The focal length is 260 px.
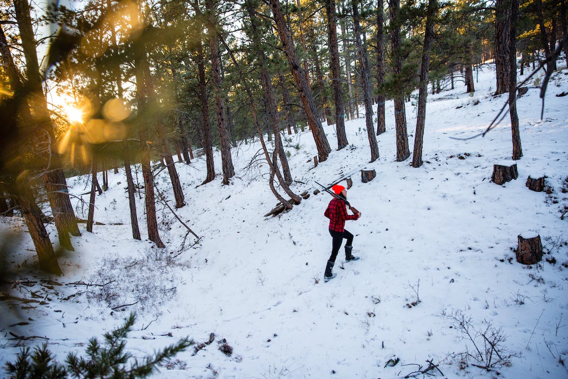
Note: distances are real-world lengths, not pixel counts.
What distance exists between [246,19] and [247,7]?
37.0 inches

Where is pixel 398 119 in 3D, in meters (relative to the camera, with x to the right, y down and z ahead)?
(4.49, -2.75, 10.05)

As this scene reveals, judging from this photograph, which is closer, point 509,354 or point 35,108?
point 35,108

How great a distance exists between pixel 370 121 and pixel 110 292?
11066mm

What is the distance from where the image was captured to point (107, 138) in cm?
272

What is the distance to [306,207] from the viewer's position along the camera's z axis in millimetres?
10344

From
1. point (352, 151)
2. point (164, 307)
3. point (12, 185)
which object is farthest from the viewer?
point (352, 151)

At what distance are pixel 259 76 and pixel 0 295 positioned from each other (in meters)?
13.4

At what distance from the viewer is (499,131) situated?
10.7 metres

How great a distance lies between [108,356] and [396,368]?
13.2 feet

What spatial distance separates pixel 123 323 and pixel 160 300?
1.09 m

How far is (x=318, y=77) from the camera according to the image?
22062mm

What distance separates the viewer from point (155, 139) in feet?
38.8

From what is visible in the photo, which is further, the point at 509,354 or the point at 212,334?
the point at 212,334

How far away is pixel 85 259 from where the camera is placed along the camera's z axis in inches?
308

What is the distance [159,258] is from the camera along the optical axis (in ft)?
31.1

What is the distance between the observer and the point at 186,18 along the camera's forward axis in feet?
24.3

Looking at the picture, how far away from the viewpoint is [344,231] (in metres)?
6.36

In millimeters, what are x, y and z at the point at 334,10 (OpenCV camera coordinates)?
(2510, -8921, 12797)

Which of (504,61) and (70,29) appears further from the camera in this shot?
(504,61)

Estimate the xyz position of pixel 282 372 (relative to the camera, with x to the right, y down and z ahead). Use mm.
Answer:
(-27, 2940, 4141)

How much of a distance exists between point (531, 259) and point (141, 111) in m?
10.4

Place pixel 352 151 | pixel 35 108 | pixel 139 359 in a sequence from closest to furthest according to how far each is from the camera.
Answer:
1. pixel 35 108
2. pixel 139 359
3. pixel 352 151
